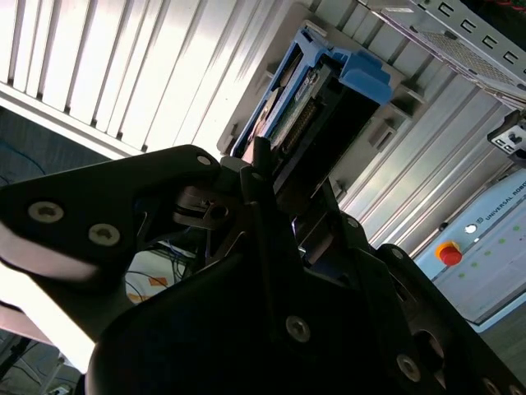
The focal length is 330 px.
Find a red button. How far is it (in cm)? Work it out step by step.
Position in the image: (449, 255)
Opposite edges: (443, 248), (458, 263)
Size in the image = √((458 - 443)² + (263 - 248)²) = 21 px
True size ≈ 3.1 cm
Distance = focal length × true size / size in the image = 330 × 3.1 / 21 = 48.7 cm
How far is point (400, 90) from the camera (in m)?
0.409
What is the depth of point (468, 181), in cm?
48.9
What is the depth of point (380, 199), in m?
0.513
